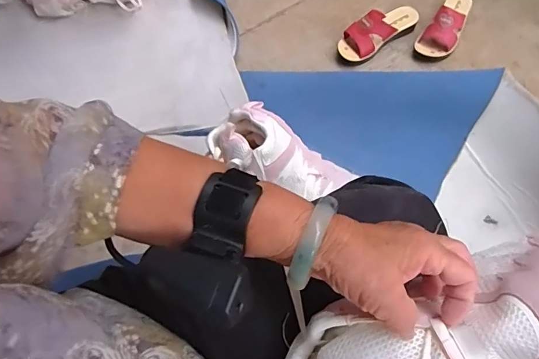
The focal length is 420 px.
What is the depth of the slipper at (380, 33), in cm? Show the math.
Edge pixels: (340, 57), (411, 7)
True size across the view ≈ 20.9 cm
Apparent size = sqrt((411 - 340)^2 + (57 - 7)^2) = 87 px
Distance from the camera = focal length * true size / apparent size = 420 * 20.9 / 87 = 100.9 cm
